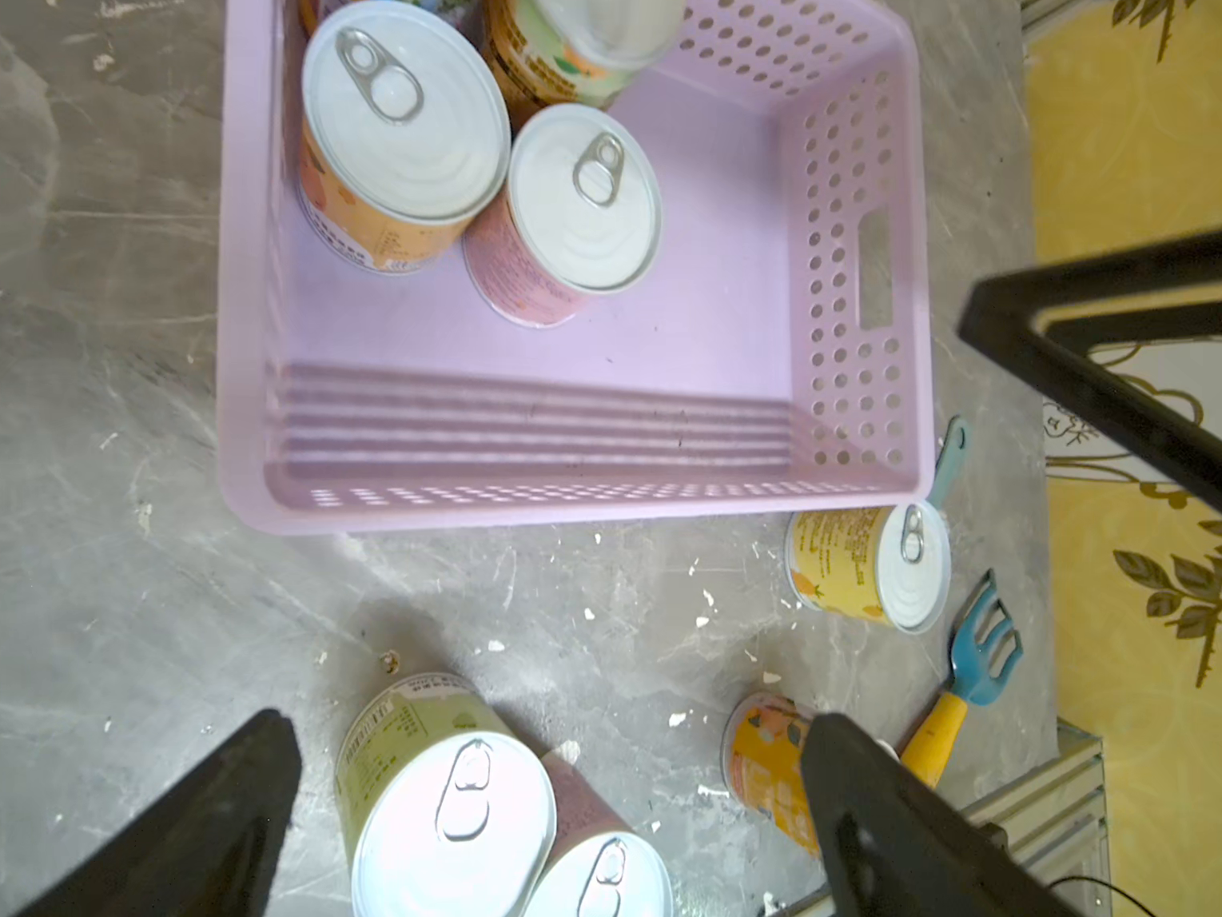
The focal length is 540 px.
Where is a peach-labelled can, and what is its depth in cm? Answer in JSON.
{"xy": [562, 245], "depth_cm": 22.3}
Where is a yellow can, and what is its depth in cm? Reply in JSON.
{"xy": [865, 561], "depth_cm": 31.2}
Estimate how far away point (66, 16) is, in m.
0.200
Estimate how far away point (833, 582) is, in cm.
33.0
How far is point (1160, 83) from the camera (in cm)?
52.0
